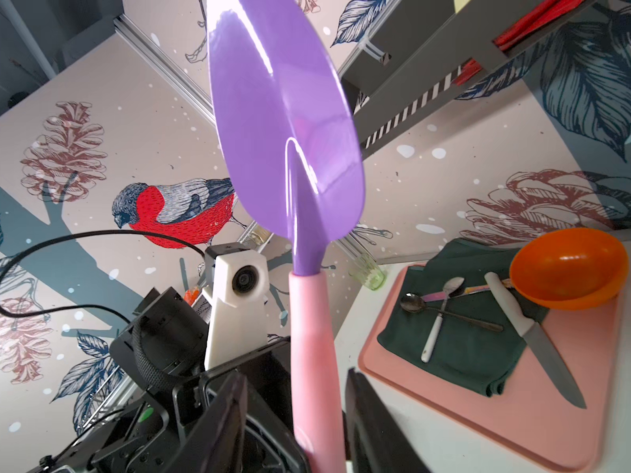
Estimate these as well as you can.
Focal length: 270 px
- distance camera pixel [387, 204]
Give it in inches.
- Close to 27.1in.
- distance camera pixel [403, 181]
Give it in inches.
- Close to 24.1in.
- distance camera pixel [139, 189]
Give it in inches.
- Close to 25.1in.
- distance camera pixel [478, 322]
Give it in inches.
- Close to 17.9in.
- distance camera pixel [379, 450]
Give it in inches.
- Close to 2.5in.
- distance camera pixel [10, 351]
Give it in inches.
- Close to 19.5in.
